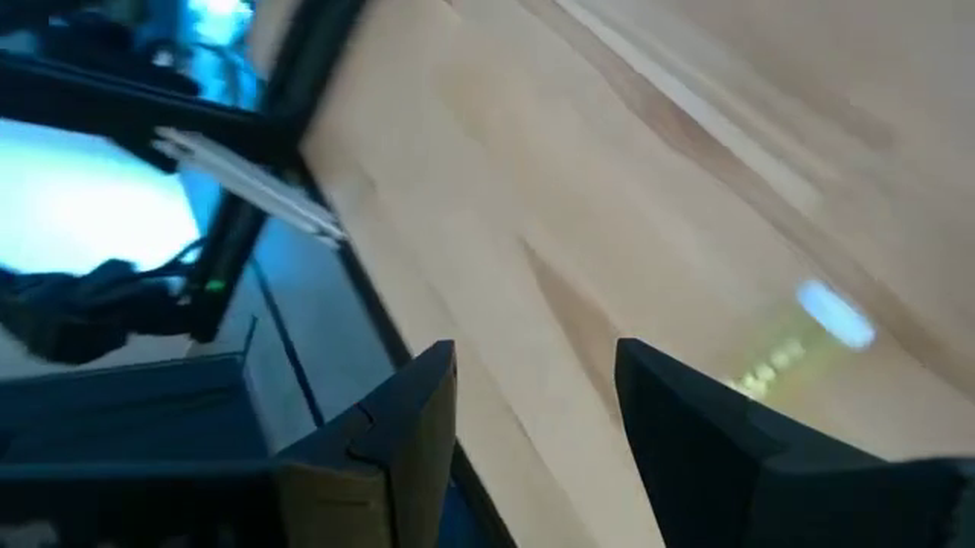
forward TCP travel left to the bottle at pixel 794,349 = 7.4 centimetres
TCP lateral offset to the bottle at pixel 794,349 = Right: 10.6 centimetres
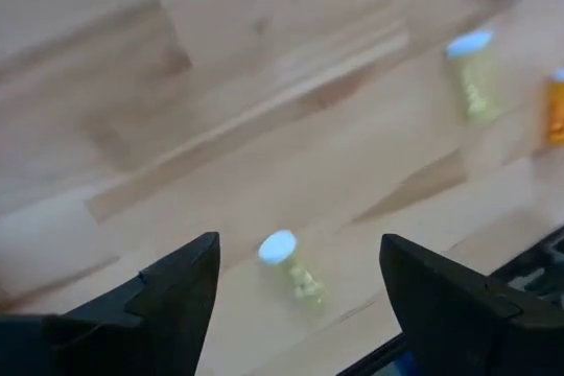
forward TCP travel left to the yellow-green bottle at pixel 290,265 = 12.6 centimetres
